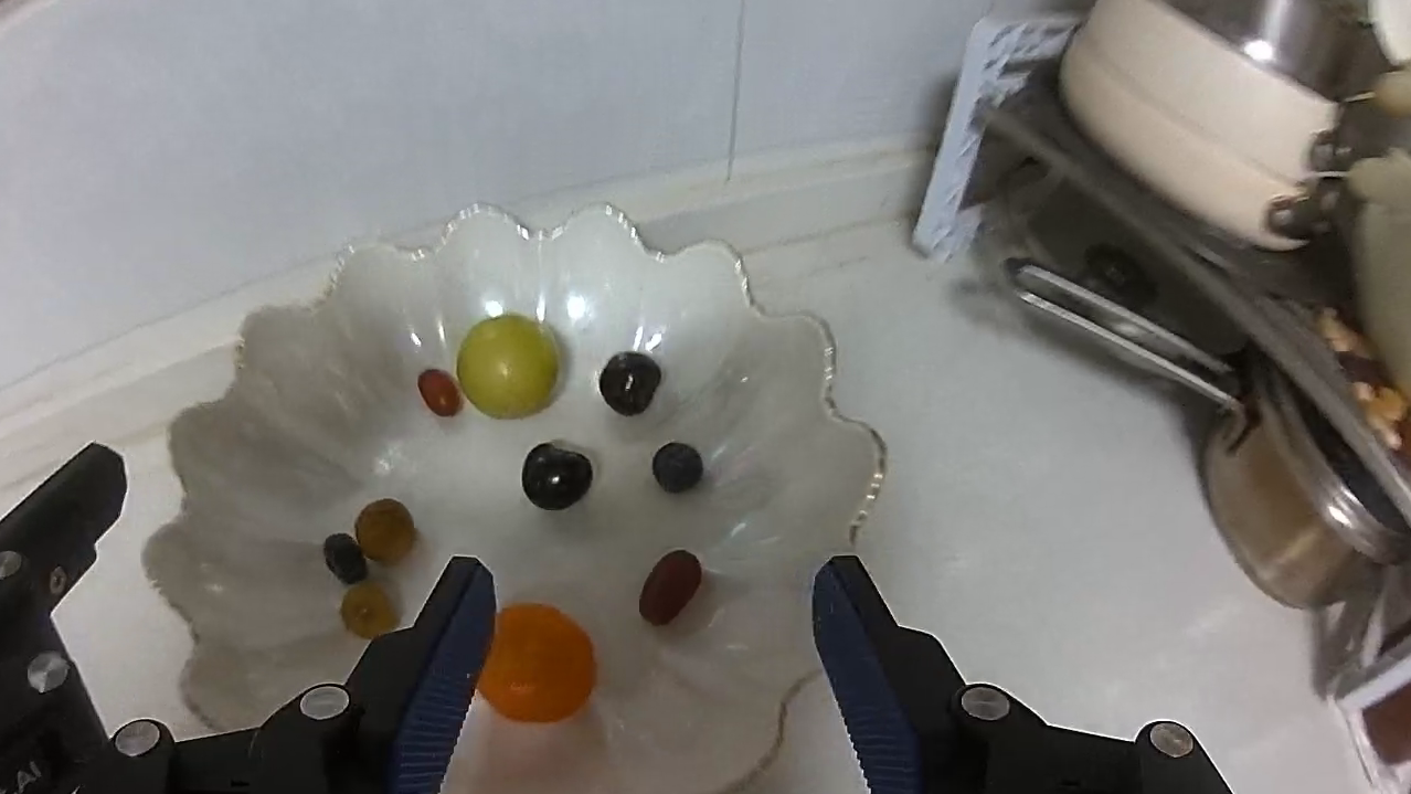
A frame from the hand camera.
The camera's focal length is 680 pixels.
> Along the viewing direction, how far away is the white scalloped bowl (millimetres)?
299 mm
> Check whether the width of the yellow-green fruit located at <506, 367> is under 24 mm. Return a boolean.
false
> Work out how far the yellow-green fruit located at <506, 367> is from the camera's viewpoint. Answer in millimetres.
296 mm
